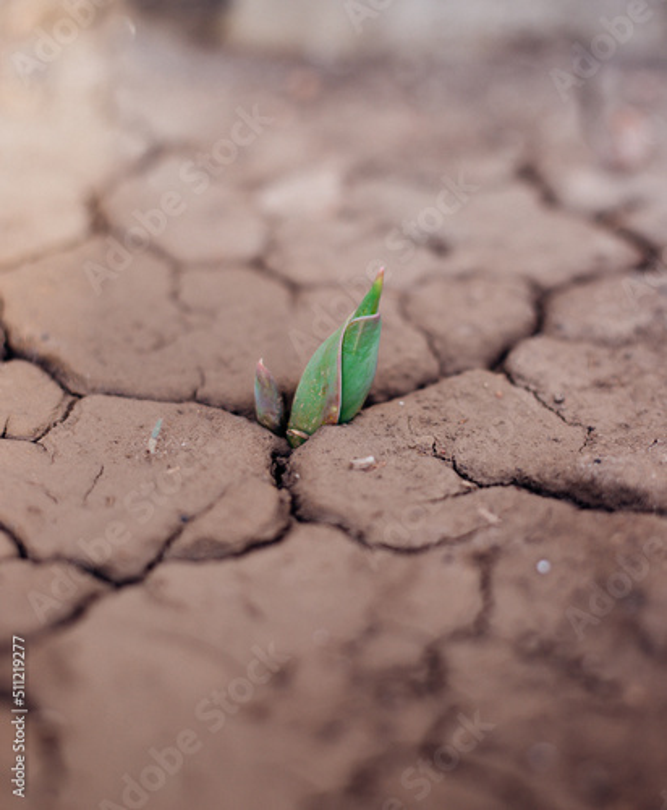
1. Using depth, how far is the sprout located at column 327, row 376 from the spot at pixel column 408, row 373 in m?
approx. 0.06 m
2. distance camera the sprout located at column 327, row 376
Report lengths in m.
approx. 0.34 m
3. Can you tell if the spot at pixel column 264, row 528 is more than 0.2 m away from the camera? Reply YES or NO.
YES
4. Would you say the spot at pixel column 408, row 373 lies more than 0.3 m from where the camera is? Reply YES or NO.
YES
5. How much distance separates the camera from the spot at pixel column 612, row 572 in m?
approx. 0.30 m
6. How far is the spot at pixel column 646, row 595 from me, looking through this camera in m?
approx. 0.30 m
